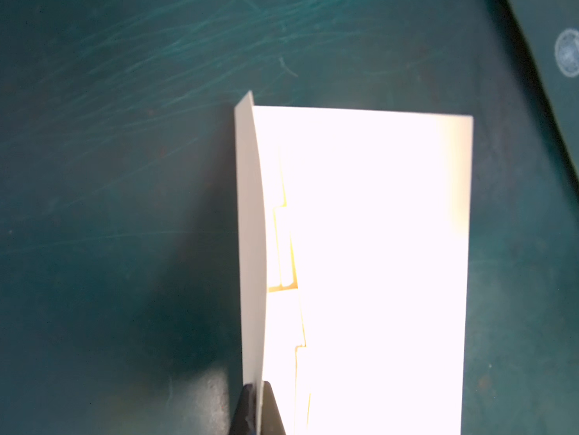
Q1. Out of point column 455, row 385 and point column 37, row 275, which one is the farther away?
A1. Point column 455, row 385

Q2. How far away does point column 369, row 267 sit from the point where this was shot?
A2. Approx. 122 millimeters

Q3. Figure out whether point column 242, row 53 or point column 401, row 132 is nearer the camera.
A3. Point column 242, row 53

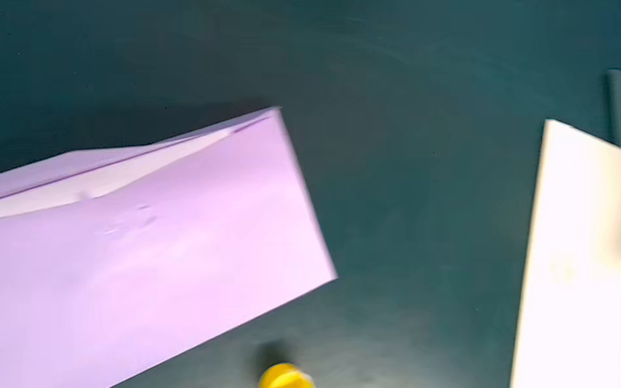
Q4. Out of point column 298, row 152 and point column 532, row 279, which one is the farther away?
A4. Point column 532, row 279

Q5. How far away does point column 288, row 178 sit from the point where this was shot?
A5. Approx. 279 millimeters

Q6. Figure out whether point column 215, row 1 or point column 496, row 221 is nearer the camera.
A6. Point column 215, row 1

